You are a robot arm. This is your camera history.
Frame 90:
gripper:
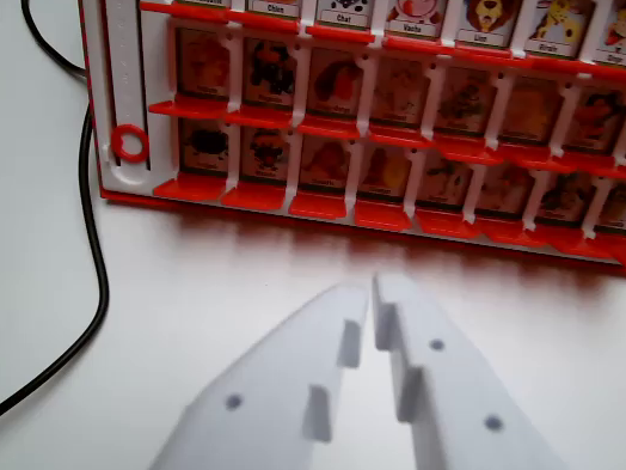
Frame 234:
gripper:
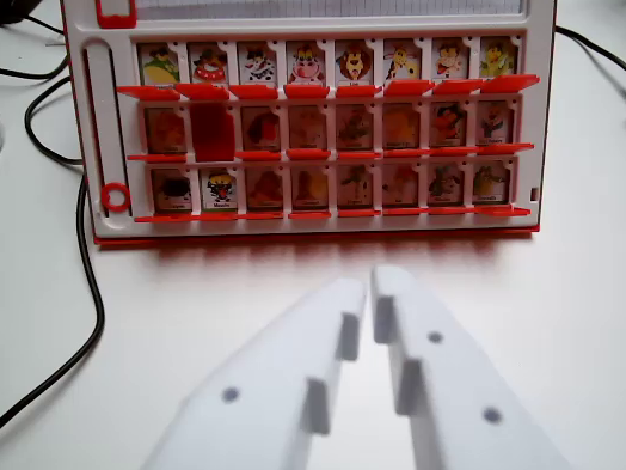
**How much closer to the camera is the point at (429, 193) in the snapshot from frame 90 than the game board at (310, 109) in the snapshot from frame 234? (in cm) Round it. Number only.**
6

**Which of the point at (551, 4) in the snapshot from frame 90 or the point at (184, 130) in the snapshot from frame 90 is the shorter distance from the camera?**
point at (551, 4) in the snapshot from frame 90

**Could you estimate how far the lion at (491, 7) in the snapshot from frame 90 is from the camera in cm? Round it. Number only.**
18

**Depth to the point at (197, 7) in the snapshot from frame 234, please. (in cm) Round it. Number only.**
26

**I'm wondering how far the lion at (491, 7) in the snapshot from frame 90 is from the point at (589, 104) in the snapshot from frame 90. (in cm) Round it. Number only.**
7

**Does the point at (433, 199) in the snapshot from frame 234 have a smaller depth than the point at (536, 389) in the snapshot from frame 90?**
No.

